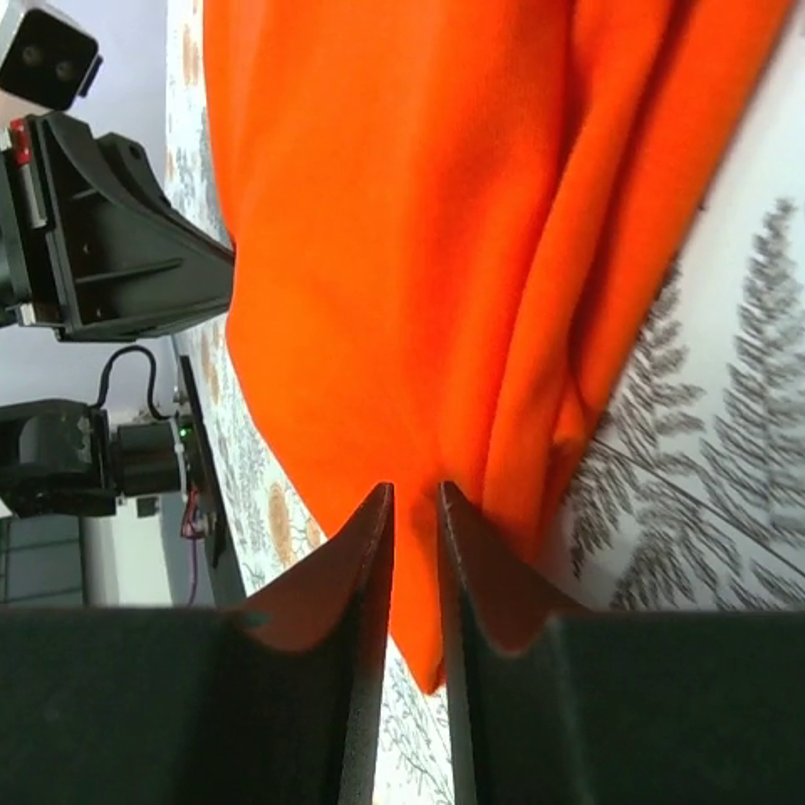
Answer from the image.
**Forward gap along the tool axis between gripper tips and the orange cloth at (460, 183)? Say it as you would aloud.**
two centimetres

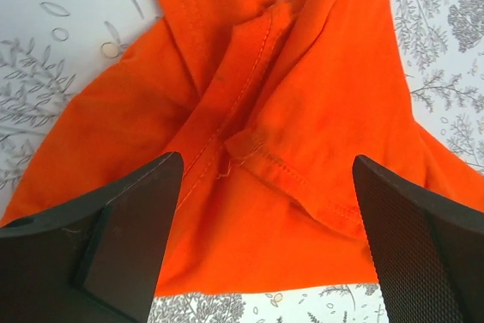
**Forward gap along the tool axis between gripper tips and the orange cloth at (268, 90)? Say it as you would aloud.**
five centimetres

